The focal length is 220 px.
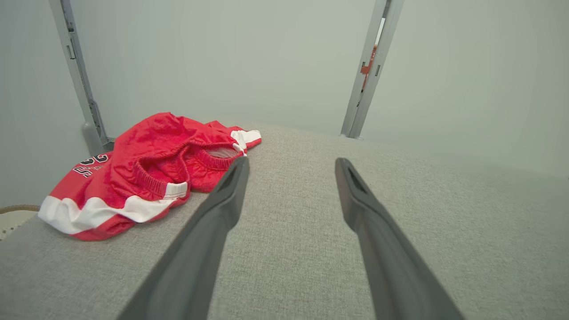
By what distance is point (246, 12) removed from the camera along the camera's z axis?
0.657 metres

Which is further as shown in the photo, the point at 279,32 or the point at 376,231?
the point at 279,32

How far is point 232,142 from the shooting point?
316 mm

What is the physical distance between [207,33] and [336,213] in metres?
0.708

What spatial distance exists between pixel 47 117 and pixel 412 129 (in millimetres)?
1101

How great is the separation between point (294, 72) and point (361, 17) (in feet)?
0.837

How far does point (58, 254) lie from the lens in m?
0.189

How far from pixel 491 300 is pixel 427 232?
82 millimetres

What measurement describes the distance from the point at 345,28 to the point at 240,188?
71.7 cm

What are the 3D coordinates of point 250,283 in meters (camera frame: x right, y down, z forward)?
(-0.030, 0.116, 0.189)

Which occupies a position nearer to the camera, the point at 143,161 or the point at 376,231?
the point at 376,231

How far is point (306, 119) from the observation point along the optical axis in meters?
0.806

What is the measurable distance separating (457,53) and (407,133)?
289 millimetres

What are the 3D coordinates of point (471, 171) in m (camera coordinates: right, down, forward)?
(0.363, 0.036, 0.409)

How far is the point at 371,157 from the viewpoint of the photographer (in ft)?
1.310

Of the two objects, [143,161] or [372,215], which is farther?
[143,161]

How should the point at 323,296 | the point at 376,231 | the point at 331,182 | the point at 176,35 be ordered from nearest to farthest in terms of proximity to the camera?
the point at 376,231
the point at 323,296
the point at 331,182
the point at 176,35

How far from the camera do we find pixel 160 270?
0.184ft

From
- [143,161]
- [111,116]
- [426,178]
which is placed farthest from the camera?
[111,116]

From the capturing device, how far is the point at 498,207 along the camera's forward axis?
311 millimetres

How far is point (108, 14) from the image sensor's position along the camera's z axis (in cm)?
69.0

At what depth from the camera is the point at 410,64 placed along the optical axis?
68.1 centimetres

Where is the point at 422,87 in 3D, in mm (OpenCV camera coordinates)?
(456, -218, 709)
